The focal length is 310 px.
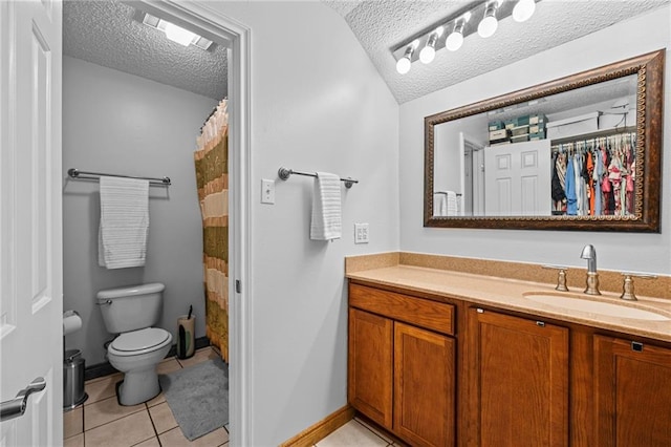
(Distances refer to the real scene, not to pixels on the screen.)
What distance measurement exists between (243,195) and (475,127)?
1.39m

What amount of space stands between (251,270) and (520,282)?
1.37 metres

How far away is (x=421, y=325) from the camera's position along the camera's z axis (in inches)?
56.8

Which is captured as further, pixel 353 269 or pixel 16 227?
pixel 353 269

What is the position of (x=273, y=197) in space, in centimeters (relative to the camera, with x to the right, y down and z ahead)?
(-30, -12, 146)

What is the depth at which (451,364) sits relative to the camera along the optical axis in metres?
1.34

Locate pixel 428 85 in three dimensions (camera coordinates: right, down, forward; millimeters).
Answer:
(595, -884, 1961)

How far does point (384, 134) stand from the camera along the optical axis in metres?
2.07

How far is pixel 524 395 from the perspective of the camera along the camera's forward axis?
44.9 inches

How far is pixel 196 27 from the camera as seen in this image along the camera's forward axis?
1.26 metres

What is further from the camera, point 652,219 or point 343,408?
point 343,408

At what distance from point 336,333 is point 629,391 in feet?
4.00

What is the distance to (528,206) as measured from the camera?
1.62 m

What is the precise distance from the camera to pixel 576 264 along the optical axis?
4.82 ft

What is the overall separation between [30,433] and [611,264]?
6.75 feet

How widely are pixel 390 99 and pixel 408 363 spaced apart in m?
1.66

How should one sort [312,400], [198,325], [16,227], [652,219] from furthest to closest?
[198,325] → [312,400] → [652,219] → [16,227]

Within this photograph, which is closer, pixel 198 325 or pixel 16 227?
pixel 16 227

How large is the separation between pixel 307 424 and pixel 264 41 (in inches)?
75.8

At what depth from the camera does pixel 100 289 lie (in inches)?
91.3

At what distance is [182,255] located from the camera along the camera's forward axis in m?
2.74

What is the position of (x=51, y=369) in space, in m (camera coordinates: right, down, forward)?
(-0.74, 0.38, 0.80)

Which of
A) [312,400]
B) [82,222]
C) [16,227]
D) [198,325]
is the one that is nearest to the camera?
[16,227]
